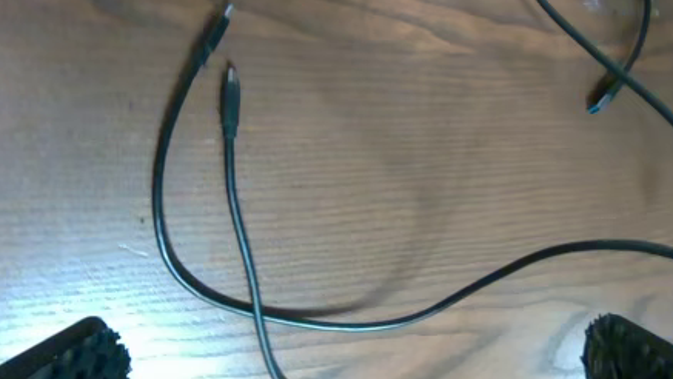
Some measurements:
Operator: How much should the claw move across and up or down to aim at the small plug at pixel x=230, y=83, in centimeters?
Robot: left by 6 centimetres, up by 0 centimetres
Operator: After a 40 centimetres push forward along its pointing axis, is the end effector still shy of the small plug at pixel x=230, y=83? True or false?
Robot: false
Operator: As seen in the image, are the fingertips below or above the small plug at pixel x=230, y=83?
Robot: below
